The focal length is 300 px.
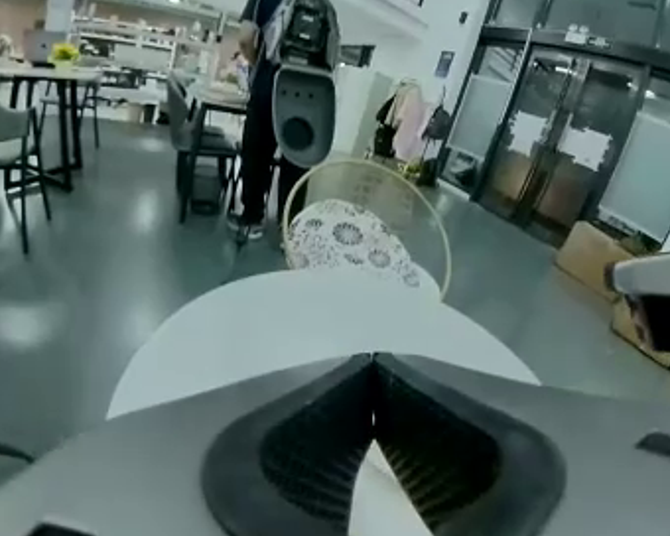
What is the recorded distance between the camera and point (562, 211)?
10.169ft

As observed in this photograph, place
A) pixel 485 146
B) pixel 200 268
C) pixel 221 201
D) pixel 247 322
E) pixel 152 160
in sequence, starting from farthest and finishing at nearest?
pixel 485 146 > pixel 152 160 > pixel 221 201 > pixel 200 268 > pixel 247 322

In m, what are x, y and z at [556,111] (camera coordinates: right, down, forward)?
(2.891, -1.953, 2.890)

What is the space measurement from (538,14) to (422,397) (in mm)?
5220

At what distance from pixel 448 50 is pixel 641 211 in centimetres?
361.6

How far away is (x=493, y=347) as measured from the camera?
43.3 cm

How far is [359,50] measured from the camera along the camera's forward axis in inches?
185.35

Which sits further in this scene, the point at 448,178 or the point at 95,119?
the point at 448,178

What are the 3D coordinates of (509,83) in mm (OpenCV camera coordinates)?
(2499, -2584, 3293)

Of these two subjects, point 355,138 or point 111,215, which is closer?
point 111,215

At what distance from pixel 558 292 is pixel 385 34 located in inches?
190.73

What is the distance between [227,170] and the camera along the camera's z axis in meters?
2.141

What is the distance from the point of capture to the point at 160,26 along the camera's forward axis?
9.281 ft

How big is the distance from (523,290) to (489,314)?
63.9 centimetres

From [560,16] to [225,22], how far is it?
463.6 cm

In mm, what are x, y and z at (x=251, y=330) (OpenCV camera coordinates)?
(-102, 77, 366)

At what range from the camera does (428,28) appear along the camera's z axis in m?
3.831

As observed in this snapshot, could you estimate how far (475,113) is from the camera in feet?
12.480

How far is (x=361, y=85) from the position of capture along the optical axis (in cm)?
453.1

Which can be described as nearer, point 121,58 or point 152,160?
point 152,160

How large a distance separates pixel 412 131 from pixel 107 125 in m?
4.109

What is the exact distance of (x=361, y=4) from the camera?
10.875ft

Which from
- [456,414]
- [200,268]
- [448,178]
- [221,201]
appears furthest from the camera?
[448,178]
